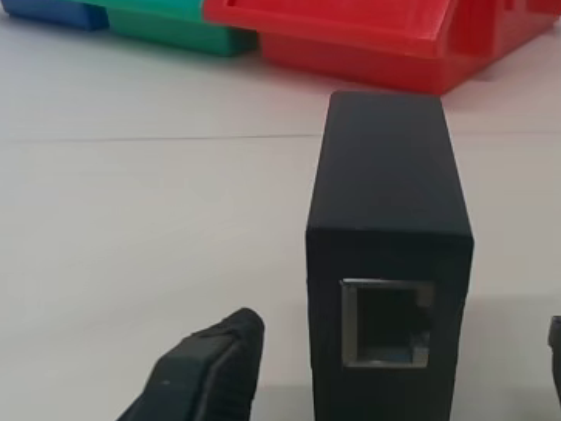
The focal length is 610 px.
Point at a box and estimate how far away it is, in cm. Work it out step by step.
Location: (390, 305)
Edge pixels: (308, 307), (462, 307)
Size in pixels = 462 - 308 = 154 px
Physical size ≈ 2.0 cm
Depth = focal length · physical size / size in pixels = 610 · 2.0 / 154 = 7.9 cm
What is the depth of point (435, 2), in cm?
21.9
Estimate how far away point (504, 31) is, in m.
0.273
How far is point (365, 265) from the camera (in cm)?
7.8
